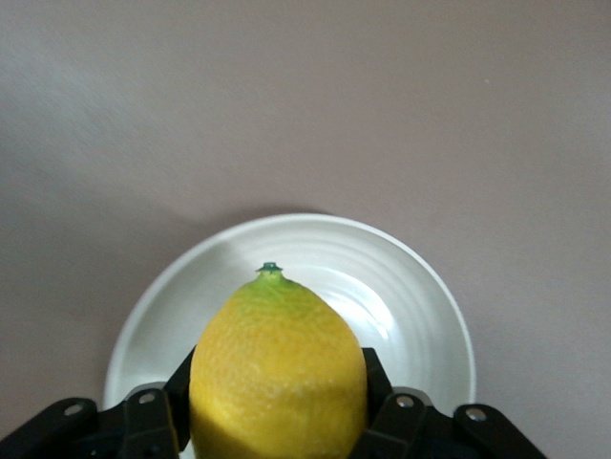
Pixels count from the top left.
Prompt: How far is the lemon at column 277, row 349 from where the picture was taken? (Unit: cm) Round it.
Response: 11 cm

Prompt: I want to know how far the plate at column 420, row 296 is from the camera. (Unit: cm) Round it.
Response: 21 cm

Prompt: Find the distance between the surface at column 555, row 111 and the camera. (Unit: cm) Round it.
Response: 24 cm

